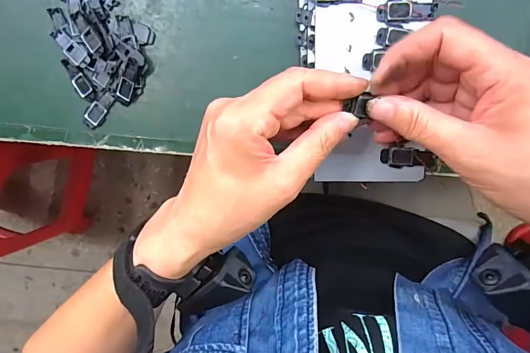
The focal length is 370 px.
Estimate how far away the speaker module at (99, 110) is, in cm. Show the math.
Edge pixels: (110, 91), (88, 127)
Actual size ≈ 3.6 cm
Apparent size = √((110 - 88)² + (127 - 91)²) = 42 px
Depth = focal length × actual size / apparent size = 370 × 3.6 / 42 = 31.7 cm
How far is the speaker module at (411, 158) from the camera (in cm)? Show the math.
Edge pixels: (379, 157), (435, 157)
Actual size ≈ 4.1 cm
Apparent size = 435 - 379 = 56 px
Depth = focal length × actual size / apparent size = 370 × 4.1 / 56 = 27.1 cm
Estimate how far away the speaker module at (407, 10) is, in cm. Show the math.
Edge pixels: (376, 12), (435, 11)
Actual size ≈ 4.1 cm
Apparent size = √((435 - 376)² + (12 - 11)²) = 59 px
Depth = focal length × actual size / apparent size = 370 × 4.1 / 59 = 25.7 cm
